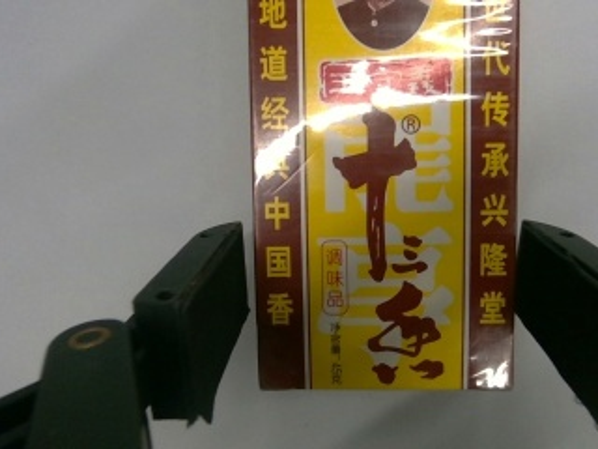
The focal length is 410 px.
Tell me if the red-and-yellow printed box at (x=385, y=197) is farther away than point (x=135, y=347). Yes or no? Answer: Yes
Find the depth of point (x=475, y=195). Answer: 8.4 centimeters
farther from camera: point (x=118, y=130) or point (x=296, y=36)? Answer: Point (x=118, y=130)
